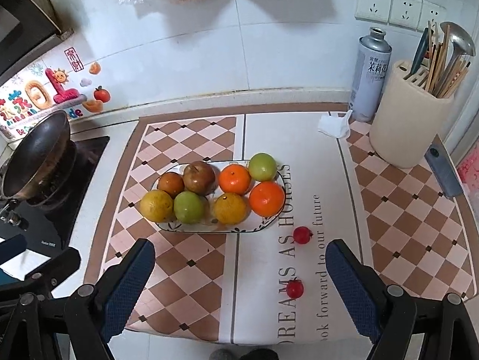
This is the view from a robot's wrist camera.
[request] I need the width of the green apple at (263, 166).
[reply] About 2.0 inches.
[request] Do you know how wide the brown apple at (199, 175) is?
[reply] About 2.4 inches.
[request] Which object lies further away from the lens, the white tissue or the spray can?
[reply] The white tissue.
[request] how far apart the white tissue at (336, 127) and the spray can at (374, 50)
[reply] About 8.4 inches.
